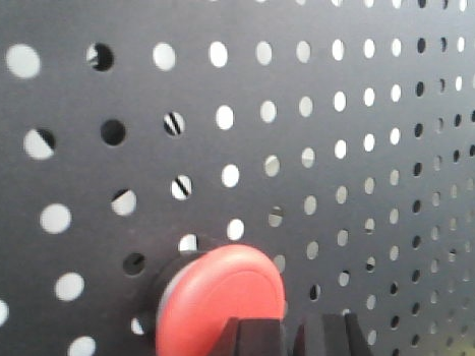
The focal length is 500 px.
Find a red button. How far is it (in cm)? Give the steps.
Position in the image: (218, 305)
Edge pixels: (156, 344), (274, 265)
Apparent size = sqrt((274 - 156)^2 + (344 - 265)^2) = 142 px
Actual size: about 3.5 cm
Distance = focal length * actual size / apparent size = 500 * 3.5 / 142 = 12.3 cm
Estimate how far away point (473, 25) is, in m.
0.226
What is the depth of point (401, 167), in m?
0.204
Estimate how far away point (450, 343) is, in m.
0.258
